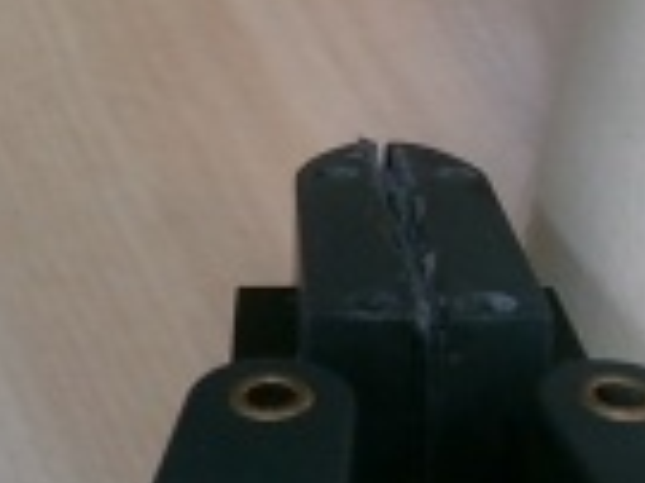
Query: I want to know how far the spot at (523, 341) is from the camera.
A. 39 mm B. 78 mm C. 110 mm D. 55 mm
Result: B
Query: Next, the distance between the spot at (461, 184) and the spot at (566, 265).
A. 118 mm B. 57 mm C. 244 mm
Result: B
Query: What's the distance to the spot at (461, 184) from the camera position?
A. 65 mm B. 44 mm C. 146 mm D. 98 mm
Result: D
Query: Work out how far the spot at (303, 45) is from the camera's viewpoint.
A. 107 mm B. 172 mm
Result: B
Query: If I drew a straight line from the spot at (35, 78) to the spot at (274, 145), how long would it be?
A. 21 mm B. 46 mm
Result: B
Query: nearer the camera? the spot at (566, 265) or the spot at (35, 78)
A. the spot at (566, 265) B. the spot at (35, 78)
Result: A
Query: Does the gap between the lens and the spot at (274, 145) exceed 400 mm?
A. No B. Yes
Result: A
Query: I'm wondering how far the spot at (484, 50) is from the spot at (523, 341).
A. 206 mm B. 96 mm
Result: B
